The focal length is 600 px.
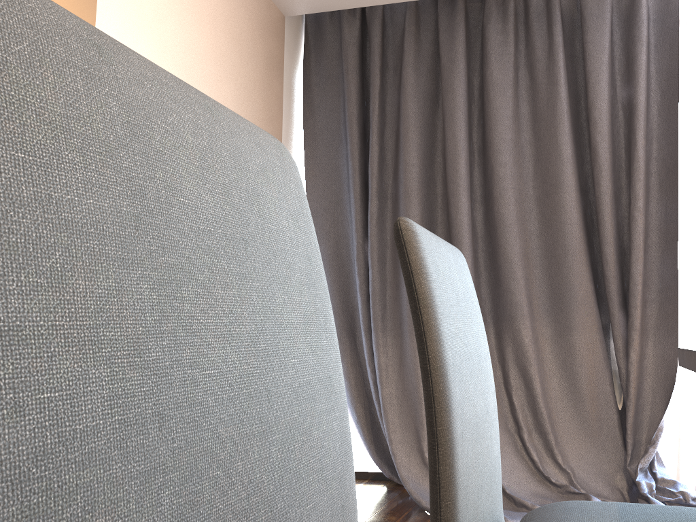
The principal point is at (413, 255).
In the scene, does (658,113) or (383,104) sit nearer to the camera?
(658,113)

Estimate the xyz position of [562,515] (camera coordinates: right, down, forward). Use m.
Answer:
(0.25, 0.44, 1.02)

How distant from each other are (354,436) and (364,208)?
129 centimetres

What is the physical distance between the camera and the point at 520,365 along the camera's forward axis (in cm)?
296

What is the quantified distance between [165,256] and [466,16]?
3.30m

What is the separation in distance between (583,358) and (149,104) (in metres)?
2.86

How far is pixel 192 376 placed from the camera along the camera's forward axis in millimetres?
307

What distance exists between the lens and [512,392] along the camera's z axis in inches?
116

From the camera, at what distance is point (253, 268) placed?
39cm

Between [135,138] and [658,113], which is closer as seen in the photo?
[135,138]

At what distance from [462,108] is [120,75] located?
9.60 ft

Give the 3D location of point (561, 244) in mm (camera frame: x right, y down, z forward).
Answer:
(744, -54, 3018)

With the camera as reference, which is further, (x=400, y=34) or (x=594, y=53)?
(x=400, y=34)

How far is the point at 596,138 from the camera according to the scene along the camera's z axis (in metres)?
3.03

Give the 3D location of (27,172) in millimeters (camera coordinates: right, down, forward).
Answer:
(-157, -34, 244)

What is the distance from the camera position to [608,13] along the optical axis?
308cm

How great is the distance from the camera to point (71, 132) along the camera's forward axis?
273 mm

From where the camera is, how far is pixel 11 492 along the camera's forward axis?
0.21 metres

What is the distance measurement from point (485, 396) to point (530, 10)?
2737 mm

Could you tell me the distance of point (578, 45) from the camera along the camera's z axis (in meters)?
3.22

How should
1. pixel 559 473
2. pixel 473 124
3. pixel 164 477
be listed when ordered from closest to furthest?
pixel 164 477, pixel 559 473, pixel 473 124

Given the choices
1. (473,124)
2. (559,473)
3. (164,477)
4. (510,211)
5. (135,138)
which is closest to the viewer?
(164,477)

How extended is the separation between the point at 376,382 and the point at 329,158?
1.29 m
